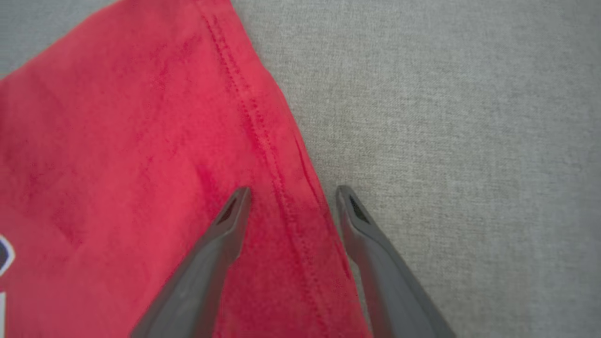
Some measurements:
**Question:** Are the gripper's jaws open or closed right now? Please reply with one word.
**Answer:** Open

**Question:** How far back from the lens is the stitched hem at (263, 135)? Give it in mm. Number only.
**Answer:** 109

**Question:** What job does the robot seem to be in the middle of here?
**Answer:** It seems to be handling a piece of cloth, perhaps to grasp or fold it.

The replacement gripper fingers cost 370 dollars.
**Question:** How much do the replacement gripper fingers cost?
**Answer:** They cost 370 dollars.

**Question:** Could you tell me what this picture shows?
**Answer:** Two dark gripper fingers are positioned over the stitched edge of a red fabric item lying on a grey textile-like surface.

